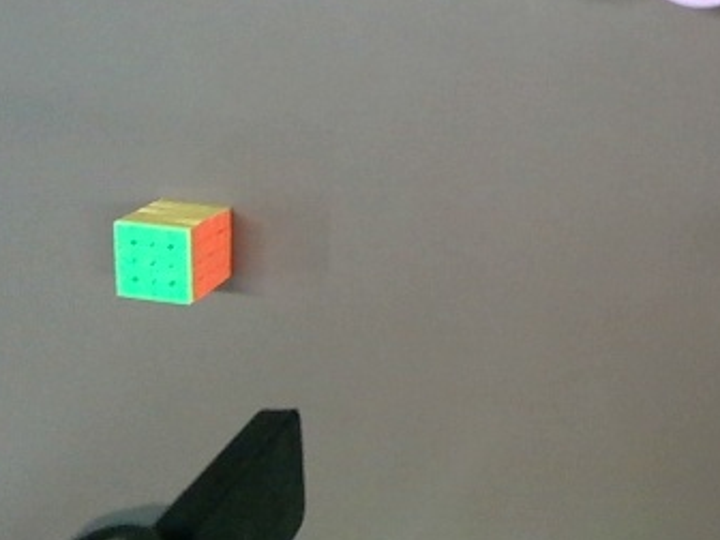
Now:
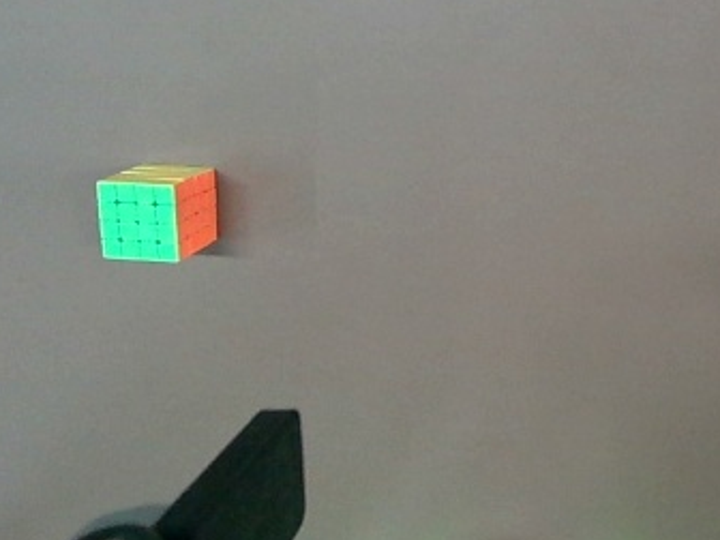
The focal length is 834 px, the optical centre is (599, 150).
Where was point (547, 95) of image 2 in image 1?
[564, 155]
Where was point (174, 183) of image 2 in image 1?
[190, 226]
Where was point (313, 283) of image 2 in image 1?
[324, 325]
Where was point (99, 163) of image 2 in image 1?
[115, 198]
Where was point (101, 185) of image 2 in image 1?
[118, 225]
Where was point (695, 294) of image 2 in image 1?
[701, 358]
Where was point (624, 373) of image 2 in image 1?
[626, 430]
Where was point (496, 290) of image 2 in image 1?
[503, 342]
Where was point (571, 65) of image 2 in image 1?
[589, 127]
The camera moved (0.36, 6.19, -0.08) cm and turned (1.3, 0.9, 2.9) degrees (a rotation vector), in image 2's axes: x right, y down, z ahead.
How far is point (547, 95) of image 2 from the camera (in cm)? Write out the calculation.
Match in image 1: (564, 155)
Lens distortion: small
Without the rotation = (564, 155) rotated by (-1.3, -0.9, -2.9) degrees = (552, 176)
Parallax in y = 176 - 95 = 81 px
Pixels from centre = 176 - 150 = 26 px
Depth = (focal length * move down - pixels from centre * move ahead) / parallax = (834 * 6.19 - 26 * (-0.08)) / 81 = (5162.46 - (-2.08)) / 81 = 5164.54 / 81 = 63.8 cm
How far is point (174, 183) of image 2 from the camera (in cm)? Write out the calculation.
Match in image 1: (190, 226)
Lens distortion: small
Without the rotation = (190, 226) rotated by (-1.3, -0.9, -2.9) degrees = (177, 267)
Parallax in y = 267 - 183 = 84 px
Pixels from centre = 267 - 150 = 117 px
Depth = (focal length * move down - pixels from centre * move ahead) / parallax = (834 * 6.19 - 117 * (-0.08)) / 84 = (5162.46 - (-9.36)) / 84 = 5171.82 / 84 = 61.6 cm
